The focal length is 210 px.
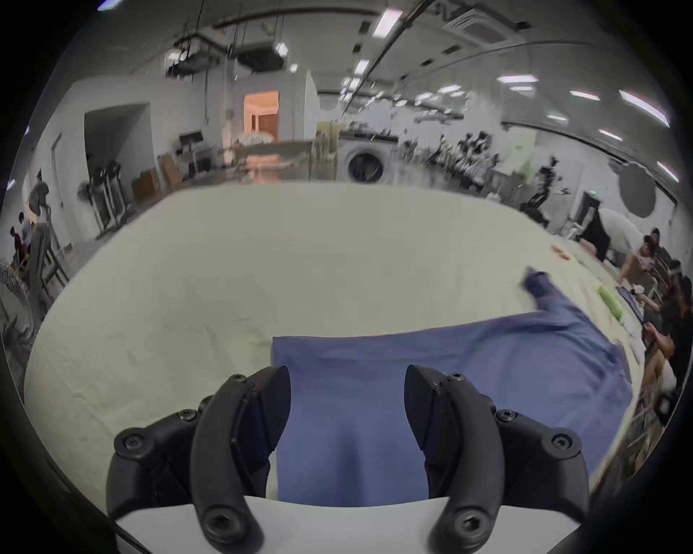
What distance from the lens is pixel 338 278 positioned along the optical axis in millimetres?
327

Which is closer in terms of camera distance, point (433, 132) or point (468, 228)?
point (468, 228)

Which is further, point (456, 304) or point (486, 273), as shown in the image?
point (486, 273)

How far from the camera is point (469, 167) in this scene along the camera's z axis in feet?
12.685

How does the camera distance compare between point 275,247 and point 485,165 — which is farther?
point 485,165

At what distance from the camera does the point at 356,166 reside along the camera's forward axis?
186.4cm

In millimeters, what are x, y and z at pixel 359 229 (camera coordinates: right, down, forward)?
(29, -111, 472)

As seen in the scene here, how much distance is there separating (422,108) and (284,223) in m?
8.791

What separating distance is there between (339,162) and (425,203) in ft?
4.583

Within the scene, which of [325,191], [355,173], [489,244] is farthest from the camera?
[355,173]

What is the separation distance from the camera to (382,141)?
1653 mm

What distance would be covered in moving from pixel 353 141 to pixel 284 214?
5.173 ft

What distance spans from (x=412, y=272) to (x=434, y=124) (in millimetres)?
8899

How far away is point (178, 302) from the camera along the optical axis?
0.253 meters

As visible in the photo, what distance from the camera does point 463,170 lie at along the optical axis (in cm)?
407.8

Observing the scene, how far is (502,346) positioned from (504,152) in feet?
21.407

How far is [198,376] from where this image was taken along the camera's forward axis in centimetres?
18.1

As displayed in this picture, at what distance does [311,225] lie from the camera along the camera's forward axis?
474 millimetres

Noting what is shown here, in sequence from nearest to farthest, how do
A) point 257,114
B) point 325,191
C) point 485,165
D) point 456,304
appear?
point 456,304 → point 325,191 → point 485,165 → point 257,114

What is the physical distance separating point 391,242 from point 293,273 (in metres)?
0.225

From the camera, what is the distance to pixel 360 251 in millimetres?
395

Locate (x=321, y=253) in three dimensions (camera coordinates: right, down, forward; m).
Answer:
(-0.049, -0.045, 0.380)

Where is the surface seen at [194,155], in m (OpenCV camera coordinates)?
(-4.014, -3.204, 3.753)
